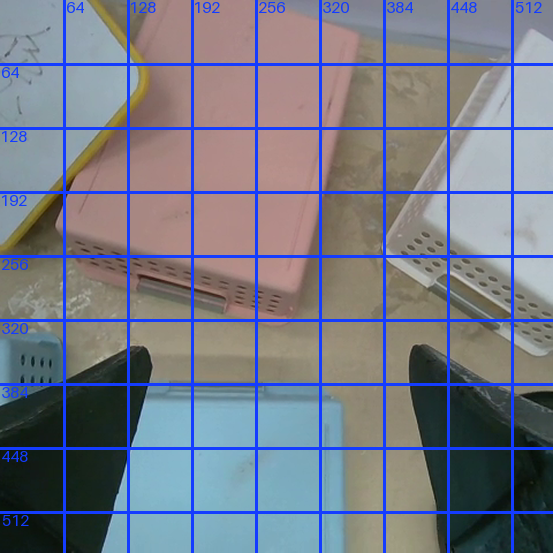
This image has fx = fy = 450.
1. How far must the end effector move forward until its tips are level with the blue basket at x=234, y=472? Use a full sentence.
Moving straight along its axis, the tool tip reaches the level of the blue basket at x=234, y=472 after 2.9 centimetres.
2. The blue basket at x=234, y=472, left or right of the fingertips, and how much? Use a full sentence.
Measured left/right from the fingertips, the blue basket at x=234, y=472 sits 3.9 centimetres left.
